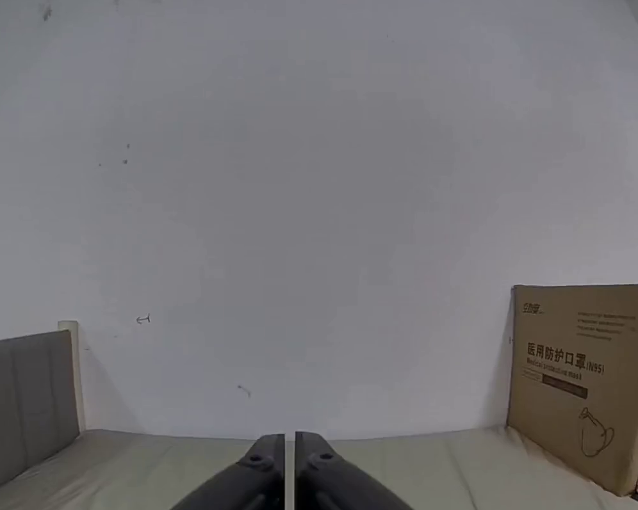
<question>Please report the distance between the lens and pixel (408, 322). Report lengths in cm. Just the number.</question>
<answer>113.9</answer>
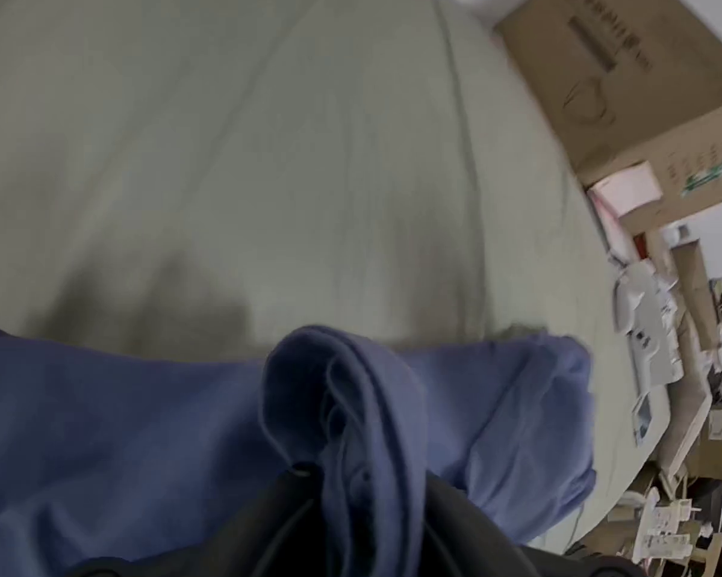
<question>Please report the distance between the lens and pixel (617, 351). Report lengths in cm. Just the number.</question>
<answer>46.5</answer>
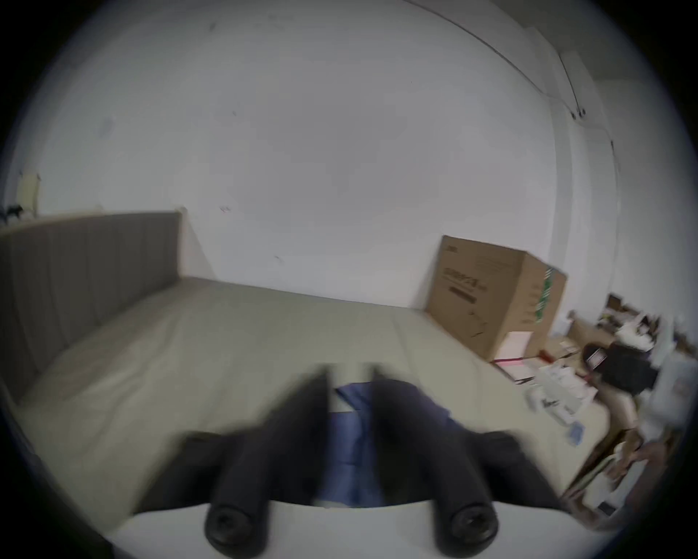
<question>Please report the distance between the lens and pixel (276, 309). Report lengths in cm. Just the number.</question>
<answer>88.8</answer>
